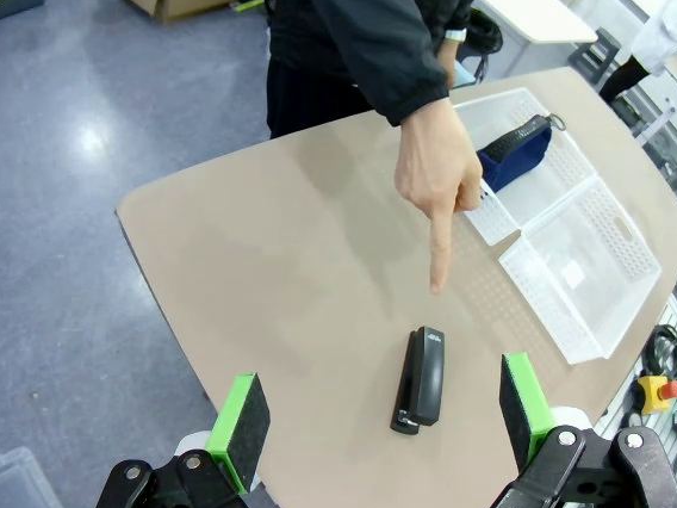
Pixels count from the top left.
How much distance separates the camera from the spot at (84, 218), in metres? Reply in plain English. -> The spot at (84, 218) lies at roughly 1.330 metres from the camera.
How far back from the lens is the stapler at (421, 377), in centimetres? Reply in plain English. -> Looking through the camera, the stapler at (421, 377) is about 43.6 centimetres away.
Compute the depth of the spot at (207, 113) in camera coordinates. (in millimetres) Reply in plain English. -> From the viewpoint of this photo, the spot at (207, 113) is 1701 millimetres away.
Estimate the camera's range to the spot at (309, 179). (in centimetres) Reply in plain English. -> From the viewpoint of this photo, the spot at (309, 179) is 56.6 centimetres away.
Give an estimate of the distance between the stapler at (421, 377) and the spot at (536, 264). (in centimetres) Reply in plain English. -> The segment joining the stapler at (421, 377) and the spot at (536, 264) has a length of 23.4 centimetres.
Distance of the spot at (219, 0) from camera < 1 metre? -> No
